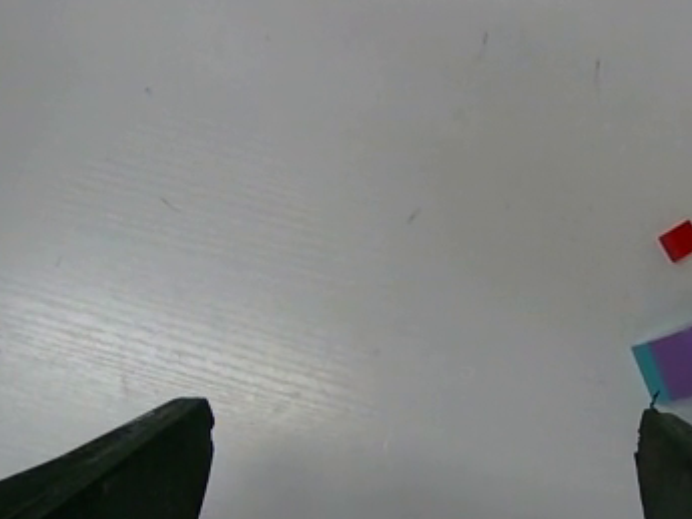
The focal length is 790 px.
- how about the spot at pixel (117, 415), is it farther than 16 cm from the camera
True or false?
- True
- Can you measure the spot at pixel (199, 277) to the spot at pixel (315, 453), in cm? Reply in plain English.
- From the spot at pixel (199, 277) to the spot at pixel (315, 453) it is 9.9 cm.
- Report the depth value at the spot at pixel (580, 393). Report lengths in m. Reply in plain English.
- The range from the camera to the spot at pixel (580, 393) is 0.384 m.
